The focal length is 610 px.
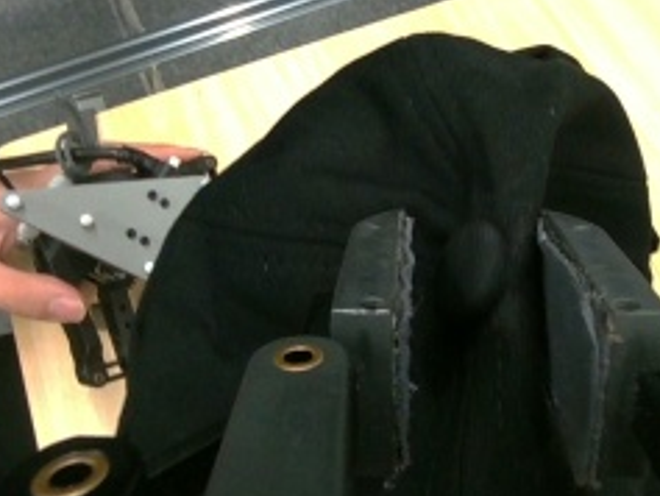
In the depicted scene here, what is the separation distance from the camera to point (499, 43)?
48.6cm

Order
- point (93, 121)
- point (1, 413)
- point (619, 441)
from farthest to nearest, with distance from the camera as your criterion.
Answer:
point (1, 413), point (93, 121), point (619, 441)

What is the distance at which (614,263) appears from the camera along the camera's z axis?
0.268 feet

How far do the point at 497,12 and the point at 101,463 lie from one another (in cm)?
51.7

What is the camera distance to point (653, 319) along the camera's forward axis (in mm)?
69

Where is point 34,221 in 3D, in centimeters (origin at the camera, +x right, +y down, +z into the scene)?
(-12.2, -1.2, 27.4)

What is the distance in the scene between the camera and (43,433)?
1.284ft

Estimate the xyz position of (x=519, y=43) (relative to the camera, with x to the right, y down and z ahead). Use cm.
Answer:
(15.9, -17.2, 48.4)

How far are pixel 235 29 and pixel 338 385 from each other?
1352mm

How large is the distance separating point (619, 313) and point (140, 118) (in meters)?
0.463

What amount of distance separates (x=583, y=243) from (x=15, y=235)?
1.069ft

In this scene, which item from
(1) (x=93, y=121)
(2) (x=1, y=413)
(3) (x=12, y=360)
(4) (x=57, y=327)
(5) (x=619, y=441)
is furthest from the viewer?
(3) (x=12, y=360)

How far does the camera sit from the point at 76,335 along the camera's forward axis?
1.125ft

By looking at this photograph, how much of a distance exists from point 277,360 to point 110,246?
23.7 centimetres

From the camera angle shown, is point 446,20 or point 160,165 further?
point 446,20

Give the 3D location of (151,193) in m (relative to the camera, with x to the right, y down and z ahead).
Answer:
(-0.084, -0.027, 0.306)

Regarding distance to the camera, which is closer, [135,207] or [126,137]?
[135,207]

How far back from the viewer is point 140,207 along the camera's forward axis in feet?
0.984

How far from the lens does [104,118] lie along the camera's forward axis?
0.486 m

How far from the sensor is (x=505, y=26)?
1.617 ft

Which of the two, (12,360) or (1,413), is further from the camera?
(12,360)

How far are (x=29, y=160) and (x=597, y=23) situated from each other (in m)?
0.437

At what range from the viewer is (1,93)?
1303 millimetres
